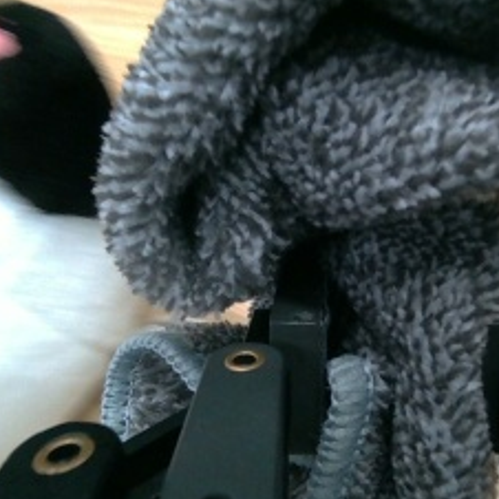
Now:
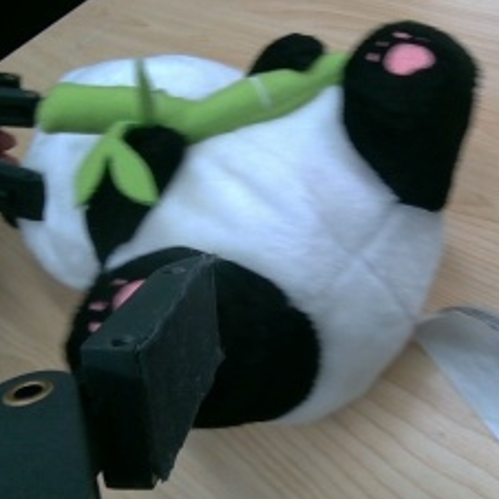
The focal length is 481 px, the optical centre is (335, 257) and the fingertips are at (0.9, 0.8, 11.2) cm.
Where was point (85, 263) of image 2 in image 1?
out of view
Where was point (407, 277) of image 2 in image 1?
[66, 297]
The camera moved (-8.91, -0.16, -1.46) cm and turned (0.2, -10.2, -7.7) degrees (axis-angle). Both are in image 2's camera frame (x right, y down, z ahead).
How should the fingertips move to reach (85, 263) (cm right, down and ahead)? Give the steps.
In image 1: out of view, so can't triangulate
Depth ~ 21.6 cm
Right of the camera = (x - centre x) * depth / focal length = (85 - 335) * 21.6 / 481 = -11.2 cm
Down from the camera = (y - centre y) * depth / focal length = (263 - 257) * 21.6 / 481 = 0.3 cm
From the fingertips = (right, down, depth) - fingertips = (-11.2, 0.3, 21.6) - (0.9, 0.8, 11.2) = (-12.1, -0.5, 10.4) cm
Would closing now pinch that exact spot? no
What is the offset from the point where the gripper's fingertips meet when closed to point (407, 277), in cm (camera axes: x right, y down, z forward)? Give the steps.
In image 1: (66, 297)
Lens distortion: small
With the camera's turn undone = (66, 297) rotated by (-0.2, 10.2, 7.7) degrees = (166, 267)
Shift in x = 166 - 407 = -241 px
Pixels from centre = 166 - 335 = -169 px
Depth = (focal length * move right - pixels from centre * move ahead) / shift = (481 * (-8.91) - (-169) * (-1.46)) / (-241) = (-4285.71 - 246.74) / (-241) = -4532.45 / (-241) = 18.8 cm
Right of the camera = (x - centre x) * depth / focal length = (407 - 335) * 18.8 / 481 = 2.8 cm
Down from the camera = (y - centre y) * depth / focal length = (277 - 257) * 18.8 / 481 = 0.8 cm
From the fingertips = (right, down, depth) - fingertips = (2.8, 0.8, 18.8) - (0.9, 0.8, 11.2) = (1.9, 0.0, 7.6) cm
Would closing now pinch that exact spot? no
